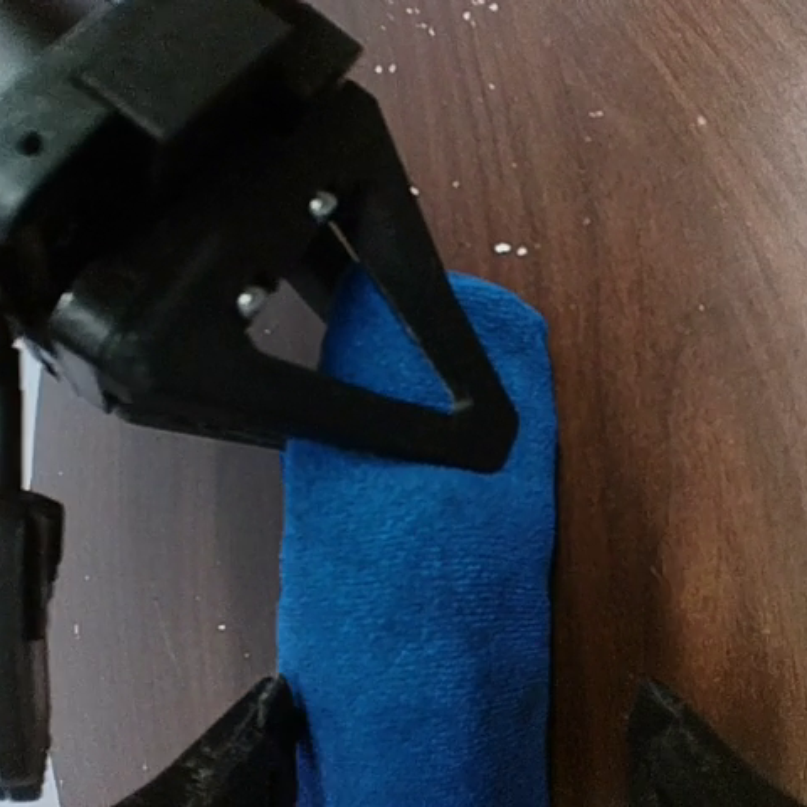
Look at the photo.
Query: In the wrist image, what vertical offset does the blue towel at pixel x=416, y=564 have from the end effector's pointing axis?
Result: Nudge it 20 millimetres up.
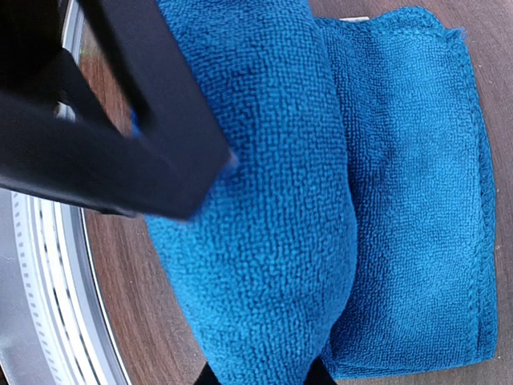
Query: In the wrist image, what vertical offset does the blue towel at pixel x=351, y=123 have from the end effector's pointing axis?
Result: Nudge it 71 millimetres up.
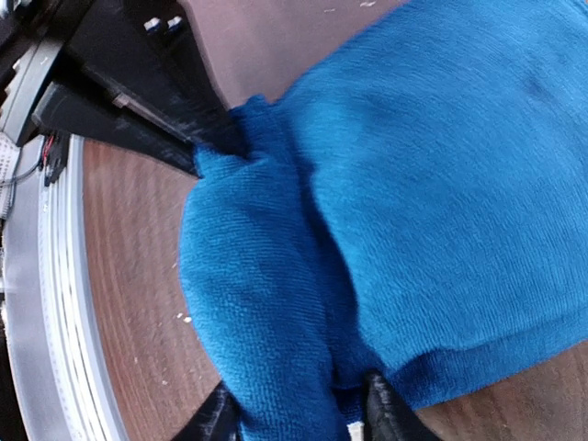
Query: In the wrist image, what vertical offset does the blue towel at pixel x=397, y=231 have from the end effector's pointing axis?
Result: Nudge it 46 millimetres up.
